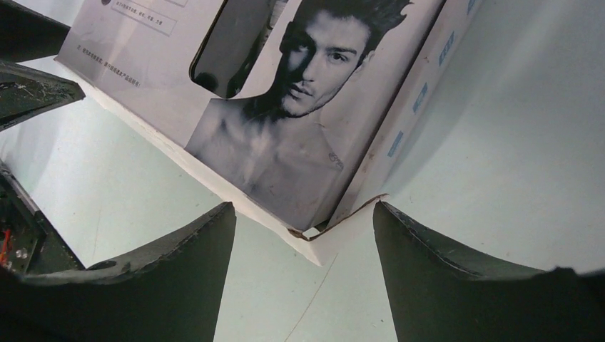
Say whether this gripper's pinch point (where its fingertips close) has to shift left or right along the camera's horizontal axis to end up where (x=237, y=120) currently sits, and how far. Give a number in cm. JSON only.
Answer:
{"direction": "left", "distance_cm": 3.6}

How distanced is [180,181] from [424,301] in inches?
10.36

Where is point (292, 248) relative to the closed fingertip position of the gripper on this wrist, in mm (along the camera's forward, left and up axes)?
(90, 9, -42)

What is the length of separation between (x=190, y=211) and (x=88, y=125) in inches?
7.81

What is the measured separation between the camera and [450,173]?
19.3 cm

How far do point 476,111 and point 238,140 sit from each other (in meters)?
0.145

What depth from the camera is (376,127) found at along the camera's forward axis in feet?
0.469

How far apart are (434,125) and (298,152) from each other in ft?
0.337

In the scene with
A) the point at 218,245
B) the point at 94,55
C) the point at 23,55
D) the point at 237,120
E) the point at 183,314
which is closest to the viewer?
the point at 183,314

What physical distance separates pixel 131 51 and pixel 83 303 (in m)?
0.208

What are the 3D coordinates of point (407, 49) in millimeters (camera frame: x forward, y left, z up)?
(139, -47, 56)

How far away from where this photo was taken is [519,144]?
0.178 metres

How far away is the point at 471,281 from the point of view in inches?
2.42

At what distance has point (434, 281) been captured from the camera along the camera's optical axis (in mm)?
79

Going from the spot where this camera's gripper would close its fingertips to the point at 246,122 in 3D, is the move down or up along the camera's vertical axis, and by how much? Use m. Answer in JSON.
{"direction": "up", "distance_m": 0.044}

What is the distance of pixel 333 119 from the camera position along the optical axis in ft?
0.474

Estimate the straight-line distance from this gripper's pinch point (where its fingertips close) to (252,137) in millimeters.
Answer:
46

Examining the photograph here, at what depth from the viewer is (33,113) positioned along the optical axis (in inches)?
8.10

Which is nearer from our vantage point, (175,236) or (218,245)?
(175,236)

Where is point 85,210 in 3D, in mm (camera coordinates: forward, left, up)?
(363, 262, -46)

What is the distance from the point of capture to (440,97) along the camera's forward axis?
0.198 meters

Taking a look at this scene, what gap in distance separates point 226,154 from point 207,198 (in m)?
0.129

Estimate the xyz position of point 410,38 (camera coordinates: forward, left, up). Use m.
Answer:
(0.139, -0.048, 0.061)

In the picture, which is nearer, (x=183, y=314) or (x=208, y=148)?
(x=183, y=314)

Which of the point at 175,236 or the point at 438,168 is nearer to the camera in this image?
the point at 175,236

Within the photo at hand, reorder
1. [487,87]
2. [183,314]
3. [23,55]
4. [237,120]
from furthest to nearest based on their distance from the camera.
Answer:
1. [23,55]
2. [487,87]
3. [237,120]
4. [183,314]

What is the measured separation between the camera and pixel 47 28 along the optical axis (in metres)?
0.255
